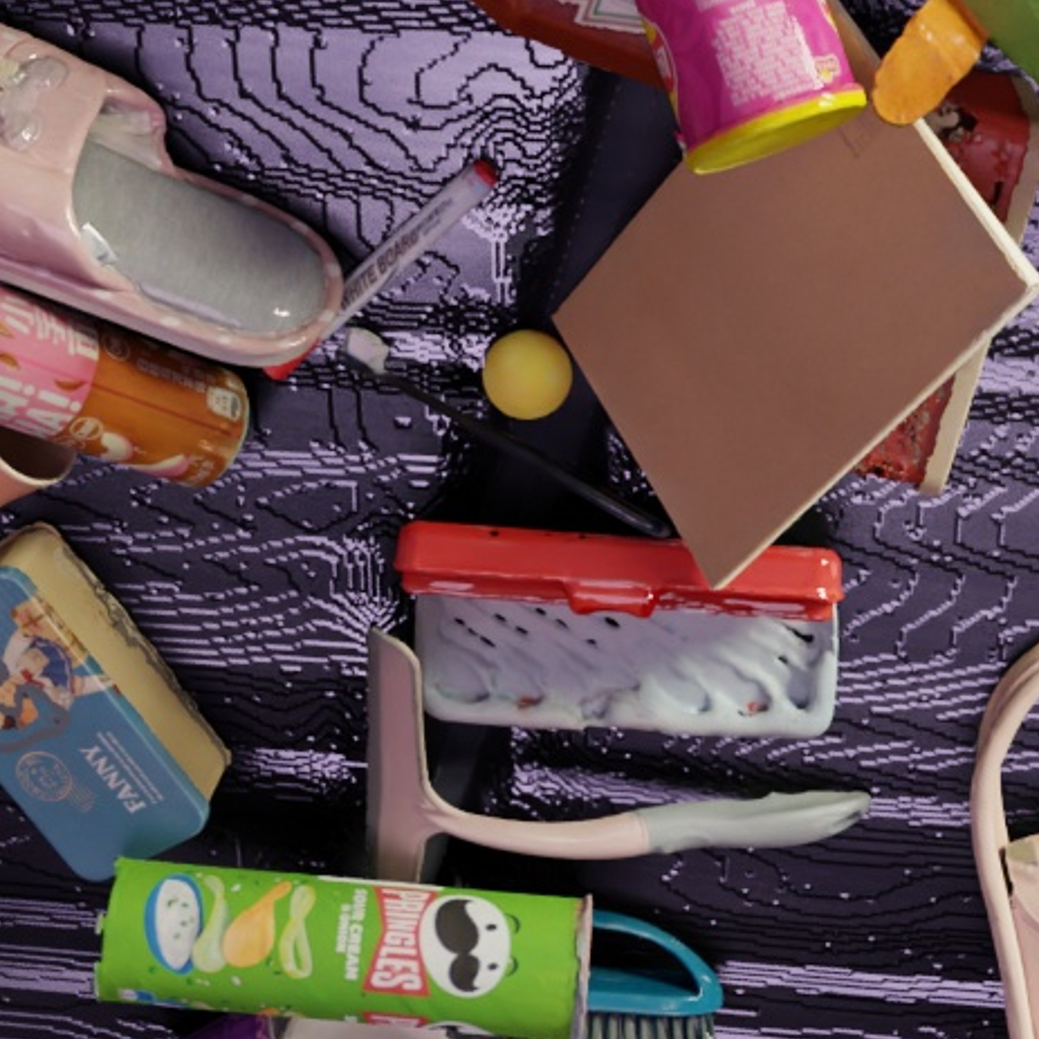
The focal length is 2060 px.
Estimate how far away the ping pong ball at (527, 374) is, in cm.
92.6
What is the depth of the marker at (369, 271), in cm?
93.0
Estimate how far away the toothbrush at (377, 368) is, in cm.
92.1
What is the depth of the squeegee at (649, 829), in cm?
99.4
